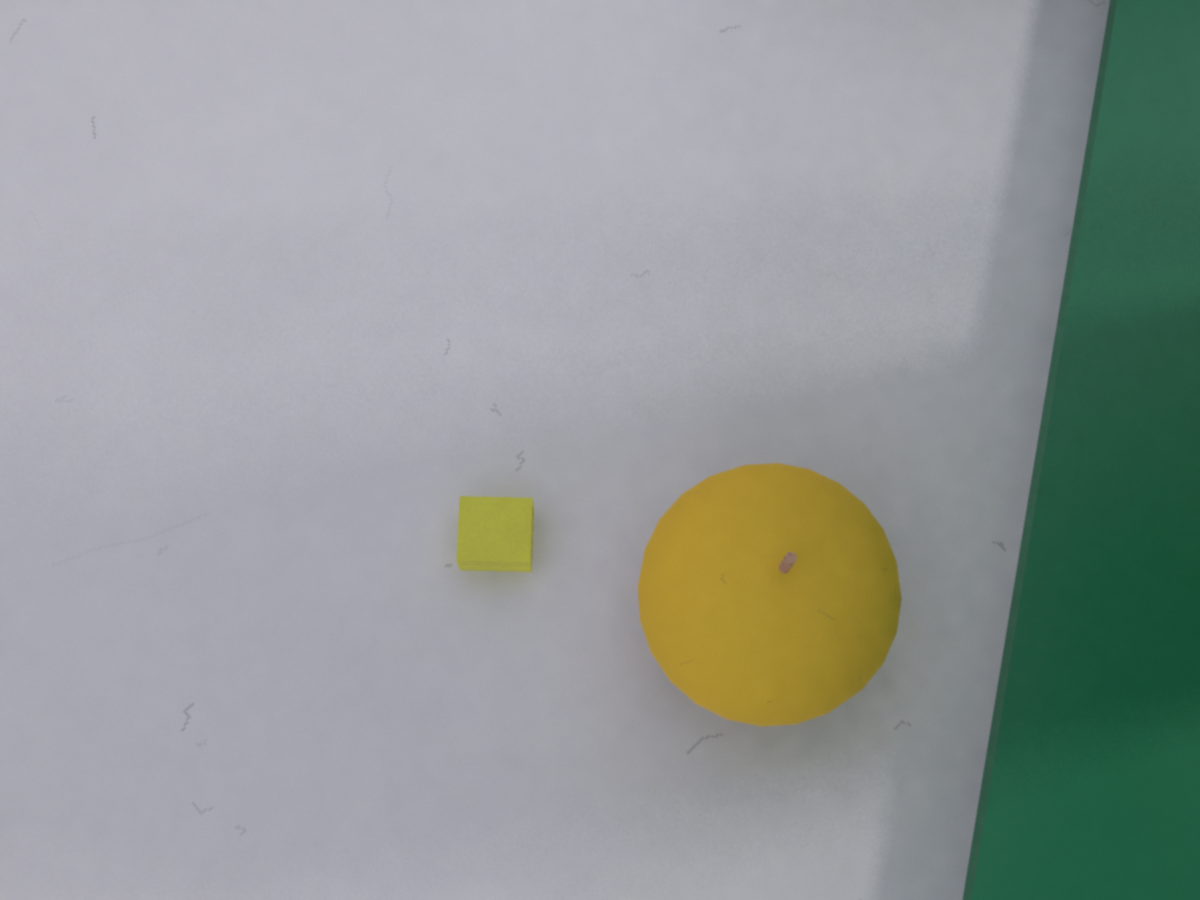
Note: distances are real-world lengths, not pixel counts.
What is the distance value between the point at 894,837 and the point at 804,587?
81 mm

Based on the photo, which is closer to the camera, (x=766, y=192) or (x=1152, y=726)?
(x=1152, y=726)

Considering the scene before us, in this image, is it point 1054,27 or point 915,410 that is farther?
point 1054,27

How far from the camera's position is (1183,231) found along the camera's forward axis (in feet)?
1.264

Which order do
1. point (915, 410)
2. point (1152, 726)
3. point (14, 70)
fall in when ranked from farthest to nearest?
point (14, 70)
point (915, 410)
point (1152, 726)

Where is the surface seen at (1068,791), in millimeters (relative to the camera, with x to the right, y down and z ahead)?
(113, 82, 341)

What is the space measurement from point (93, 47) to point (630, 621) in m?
0.227

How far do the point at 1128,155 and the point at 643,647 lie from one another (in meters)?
0.192

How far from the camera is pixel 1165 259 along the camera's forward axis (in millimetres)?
383

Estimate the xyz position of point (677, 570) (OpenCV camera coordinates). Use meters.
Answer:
(0.017, 0.027, 0.315)

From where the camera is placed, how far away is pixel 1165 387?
372 millimetres

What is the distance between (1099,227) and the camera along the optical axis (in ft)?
1.264

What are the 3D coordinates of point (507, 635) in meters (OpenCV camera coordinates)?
(-0.023, 0.047, 0.359)

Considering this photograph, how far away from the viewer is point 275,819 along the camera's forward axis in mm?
345

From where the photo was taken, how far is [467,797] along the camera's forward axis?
13.68 inches

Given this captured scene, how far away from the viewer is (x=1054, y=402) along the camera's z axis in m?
0.370

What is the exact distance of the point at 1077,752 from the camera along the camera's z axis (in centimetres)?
34.4

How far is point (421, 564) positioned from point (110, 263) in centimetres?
12.2

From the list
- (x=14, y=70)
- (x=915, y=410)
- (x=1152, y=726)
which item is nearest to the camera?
(x=1152, y=726)

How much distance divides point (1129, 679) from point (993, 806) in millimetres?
47

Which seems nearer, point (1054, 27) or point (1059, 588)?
point (1059, 588)

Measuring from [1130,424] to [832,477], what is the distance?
0.258 ft

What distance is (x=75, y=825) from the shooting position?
34.4cm
